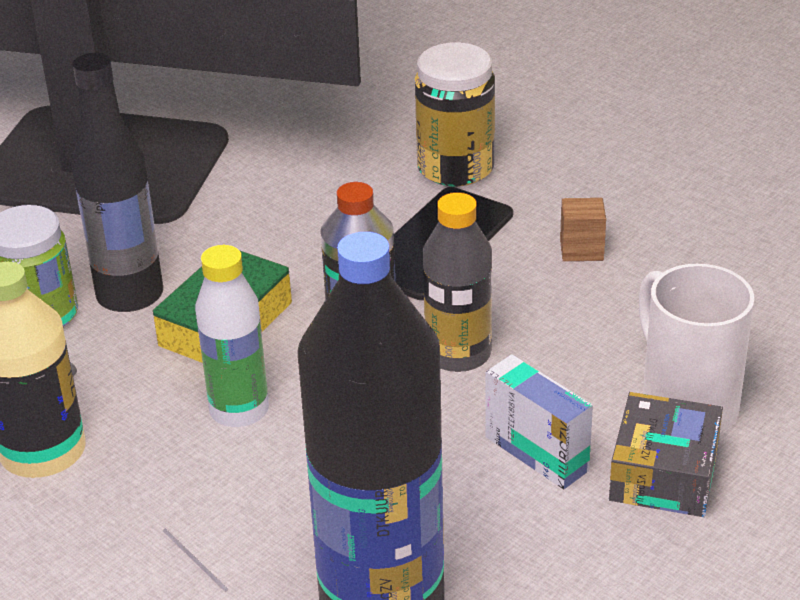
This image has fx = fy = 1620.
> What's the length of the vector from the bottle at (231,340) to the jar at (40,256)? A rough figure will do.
0.2 meters
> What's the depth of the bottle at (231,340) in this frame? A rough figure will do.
1.2 meters
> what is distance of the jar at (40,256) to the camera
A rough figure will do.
1.3 meters
